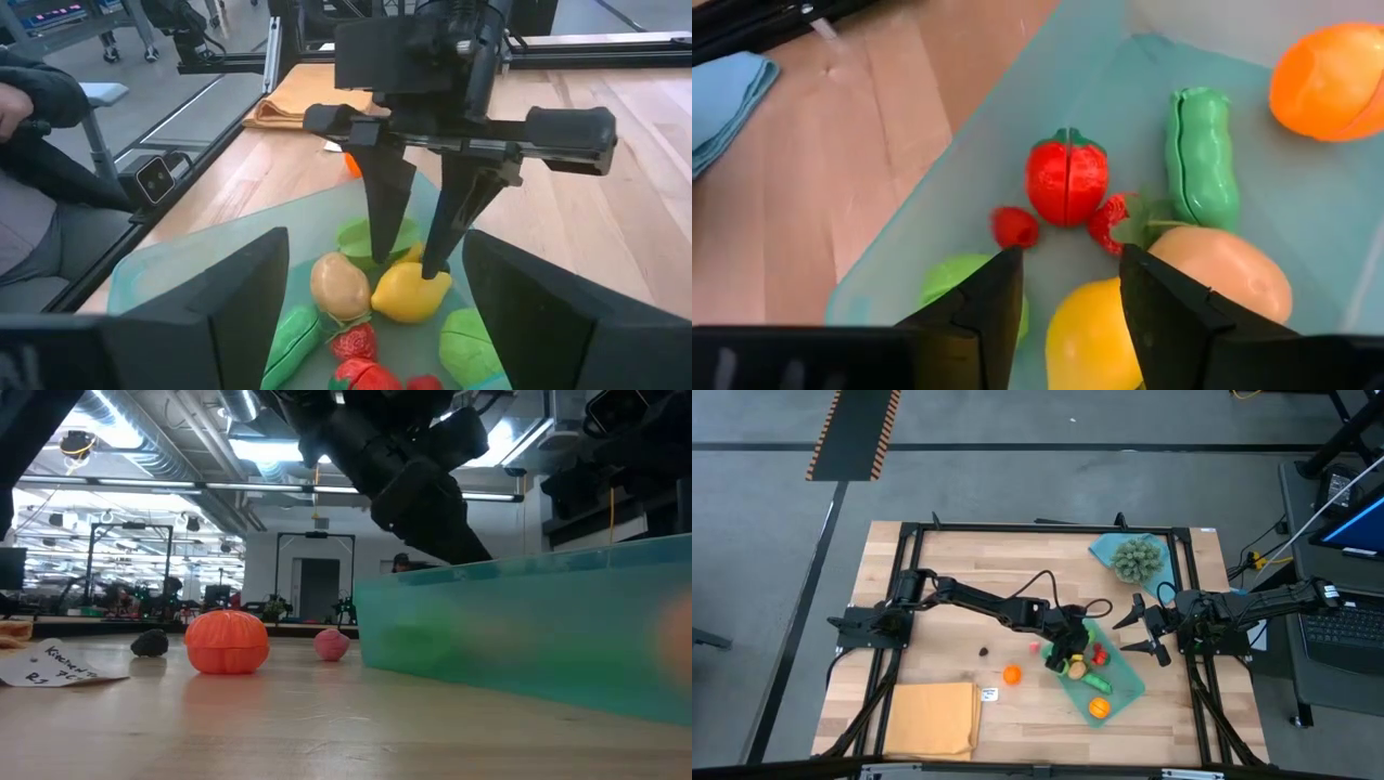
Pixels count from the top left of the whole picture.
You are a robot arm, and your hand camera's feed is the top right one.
What's the camera depth reading for the green pod at pixel (1200,157)? Reply in plain English. Looking through the camera, the green pod at pixel (1200,157) is about 0.166 m away.
What's the depth of the spot at pixel (1077,214) in this frame? Reply in plain English. Relative to the camera, the spot at pixel (1077,214) sits at a depth of 0.174 m.
Can you tell if the spot at pixel (1017,320) is more than 0.04 m away from the camera? Return a boolean. true
Please verify whether the lens is less than 0.12 m from the spot at pixel (1062,65). Return a boolean. false
